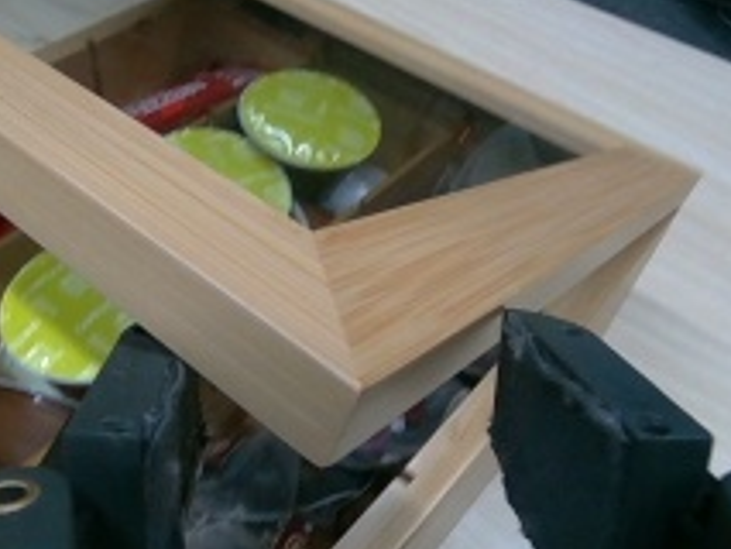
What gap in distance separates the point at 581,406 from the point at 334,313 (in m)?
0.030

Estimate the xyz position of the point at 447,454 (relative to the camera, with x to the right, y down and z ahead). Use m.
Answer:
(0.020, 0.046, 0.189)

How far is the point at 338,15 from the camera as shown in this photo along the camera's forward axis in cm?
32.5

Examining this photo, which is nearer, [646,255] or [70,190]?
[70,190]

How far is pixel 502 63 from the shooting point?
46.7cm

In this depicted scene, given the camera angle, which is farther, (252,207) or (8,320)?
(8,320)

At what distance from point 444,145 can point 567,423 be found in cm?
21.0

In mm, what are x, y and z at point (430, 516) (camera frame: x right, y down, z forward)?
(16, 60, 184)

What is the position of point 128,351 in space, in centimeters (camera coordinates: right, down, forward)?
(-2.9, 0.9, 8.7)

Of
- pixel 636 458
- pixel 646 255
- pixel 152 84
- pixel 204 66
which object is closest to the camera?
pixel 636 458

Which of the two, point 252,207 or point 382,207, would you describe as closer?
point 252,207

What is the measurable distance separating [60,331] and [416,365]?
132 millimetres

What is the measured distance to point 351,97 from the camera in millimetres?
294

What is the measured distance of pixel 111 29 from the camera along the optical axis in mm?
282

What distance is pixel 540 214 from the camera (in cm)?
18.3

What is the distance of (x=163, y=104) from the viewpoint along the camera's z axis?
0.988ft

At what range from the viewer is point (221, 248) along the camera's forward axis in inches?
3.63

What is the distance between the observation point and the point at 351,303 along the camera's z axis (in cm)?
9.4

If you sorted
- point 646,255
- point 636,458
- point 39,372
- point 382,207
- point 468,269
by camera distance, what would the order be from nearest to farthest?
point 636,458 < point 468,269 < point 39,372 < point 382,207 < point 646,255

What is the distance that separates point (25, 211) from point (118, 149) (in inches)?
0.64

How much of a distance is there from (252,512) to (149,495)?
15.0 cm

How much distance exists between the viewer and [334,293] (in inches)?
3.71
